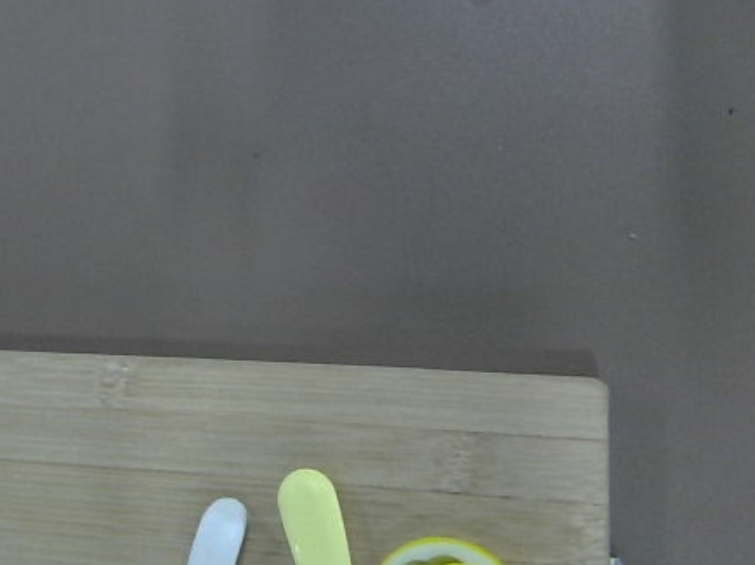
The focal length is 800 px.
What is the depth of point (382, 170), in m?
0.323
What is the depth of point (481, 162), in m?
0.316
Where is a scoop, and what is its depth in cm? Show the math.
Position in the image: (313, 519)
Endpoints: (293, 558), (347, 545)
Size in pixels = sqrt((347 - 293)^2 + (558 - 545)^2) = 56 px
Actual size ≈ 2.0 cm
Depth = focal length * actual size / size in pixels = 800 * 2.0 / 56 = 28.6 cm
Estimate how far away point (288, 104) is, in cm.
33.2
